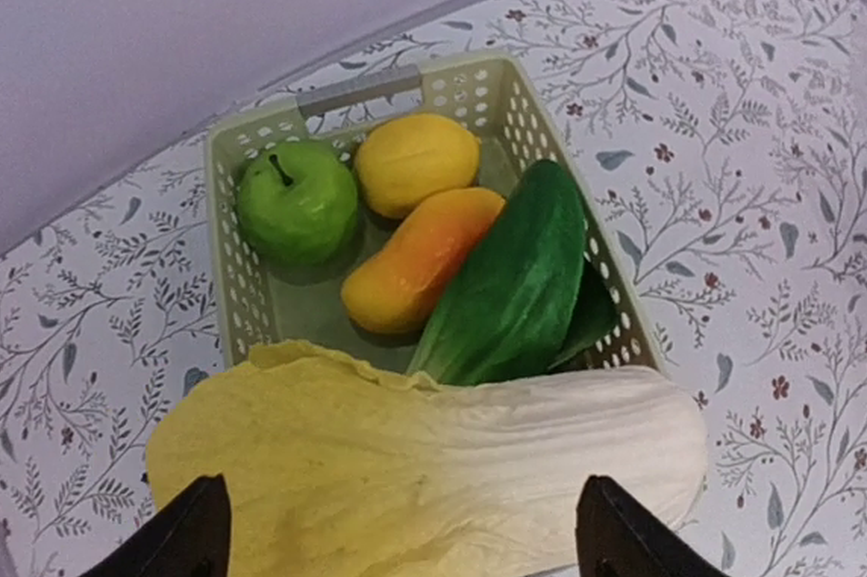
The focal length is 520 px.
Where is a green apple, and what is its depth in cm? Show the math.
Pixel: (296, 191)
Edges: (297, 141), (297, 265)
Apparent span = 265 - 141 = 124 px
Actual span ≈ 7.7 cm
Distance = focal length × actual span / apparent span = 520 × 7.7 / 124 = 32.3 cm
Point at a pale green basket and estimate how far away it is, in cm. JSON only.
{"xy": [478, 88], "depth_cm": 34.0}
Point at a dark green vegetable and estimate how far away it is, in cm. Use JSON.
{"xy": [502, 315], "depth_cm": 23.9}
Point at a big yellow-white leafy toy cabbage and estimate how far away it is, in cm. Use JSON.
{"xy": [394, 494], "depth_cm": 15.5}
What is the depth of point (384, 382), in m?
0.175
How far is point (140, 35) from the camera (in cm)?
34.3
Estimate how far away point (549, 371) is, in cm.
24.0
